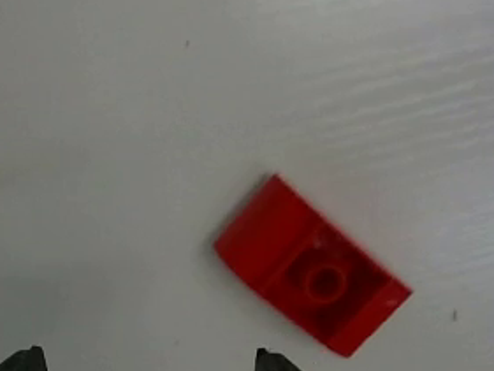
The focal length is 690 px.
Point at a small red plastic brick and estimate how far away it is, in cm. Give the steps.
Position in the image: (303, 266)
Opposite edges: (241, 212), (376, 328)
Span in pixels = √((376 − 241)² + (328 − 212)²) = 178 px
True span ≈ 5.8 cm
Depth = focal length × true span / span in pixels = 690 × 5.8 / 178 = 22.5 cm
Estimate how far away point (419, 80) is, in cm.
21.7
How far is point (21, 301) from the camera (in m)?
0.24
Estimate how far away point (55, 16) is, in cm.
20.6
